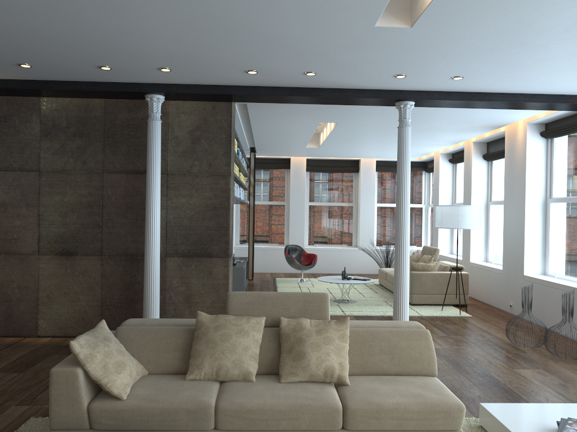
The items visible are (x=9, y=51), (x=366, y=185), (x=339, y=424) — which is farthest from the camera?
(x=366, y=185)

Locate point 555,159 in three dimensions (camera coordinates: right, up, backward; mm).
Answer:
(4009, 849, -7492)

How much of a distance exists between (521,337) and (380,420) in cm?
419

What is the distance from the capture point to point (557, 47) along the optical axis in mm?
4220

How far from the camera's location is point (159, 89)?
18.5ft

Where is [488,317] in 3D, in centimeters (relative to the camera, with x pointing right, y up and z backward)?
(308, -157, -771)

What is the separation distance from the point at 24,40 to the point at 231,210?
291cm

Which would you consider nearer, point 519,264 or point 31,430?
point 31,430

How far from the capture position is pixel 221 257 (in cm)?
610

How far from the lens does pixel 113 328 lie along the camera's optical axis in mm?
6056

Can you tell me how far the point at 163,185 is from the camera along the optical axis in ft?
19.9

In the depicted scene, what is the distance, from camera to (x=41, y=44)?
4.38m

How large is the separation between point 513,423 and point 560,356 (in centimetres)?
277

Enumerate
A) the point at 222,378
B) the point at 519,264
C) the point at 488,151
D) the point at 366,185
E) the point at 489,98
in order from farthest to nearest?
the point at 366,185 > the point at 488,151 > the point at 519,264 > the point at 489,98 > the point at 222,378

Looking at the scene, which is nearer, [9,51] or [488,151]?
[9,51]

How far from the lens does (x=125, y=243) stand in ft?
19.9

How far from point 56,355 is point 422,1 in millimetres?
4886

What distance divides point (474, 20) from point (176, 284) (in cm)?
430

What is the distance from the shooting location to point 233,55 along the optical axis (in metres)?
4.60

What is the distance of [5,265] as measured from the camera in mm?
6000

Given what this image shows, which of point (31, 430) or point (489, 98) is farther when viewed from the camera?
point (489, 98)

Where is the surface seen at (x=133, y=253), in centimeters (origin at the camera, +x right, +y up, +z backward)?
(-188, -46, -606)

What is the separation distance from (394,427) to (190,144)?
4131 mm
